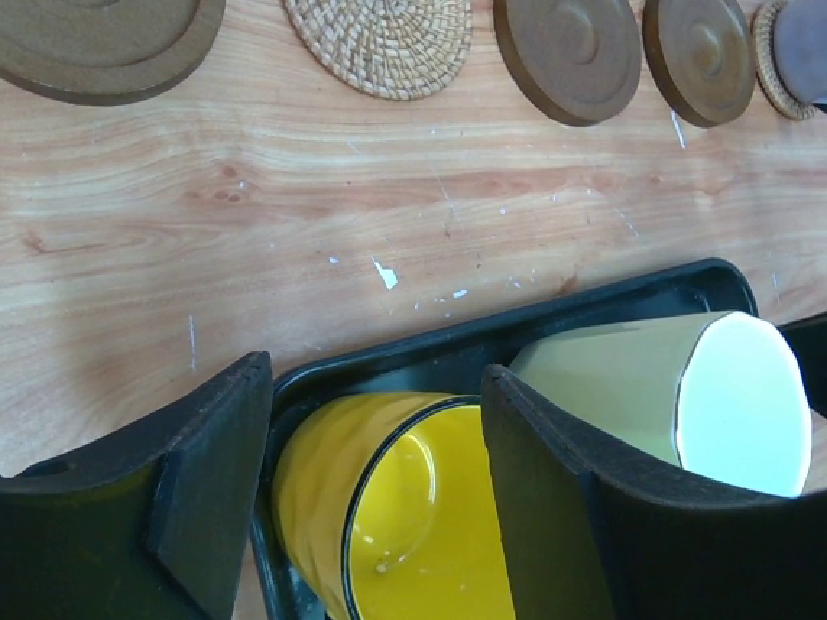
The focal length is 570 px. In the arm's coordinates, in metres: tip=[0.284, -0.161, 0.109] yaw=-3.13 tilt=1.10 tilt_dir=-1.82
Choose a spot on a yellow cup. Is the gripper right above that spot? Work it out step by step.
Yellow cup: pixel (391, 529)
Spot straight below the gripper: (286, 378)
Gap right in the image ≈ 0.055 m
Gap up in the image ≈ -0.063 m
Image right, in the arm's axes = (cos(yaw), sin(yaw)) = (cos(-3.13), sin(-3.13)) = (-1.000, -0.012)
Image up, in the arm's axes = (-sin(yaw), cos(yaw)) = (0.012, -1.000)
Move = gap right × image right + gap up × image up = 0.055 × (-1.000, -0.012) + (-0.063) × (0.012, -1.000) = (-0.056, 0.062) m
Goal = tip + move = (0.284, -0.161) + (-0.056, 0.062) = (0.228, -0.099) m
Length of the move = √((-0.056)² + 0.062²) = 0.084 m
Lined up (within 0.02 m)? 0.084 ≥ 0.02, so no
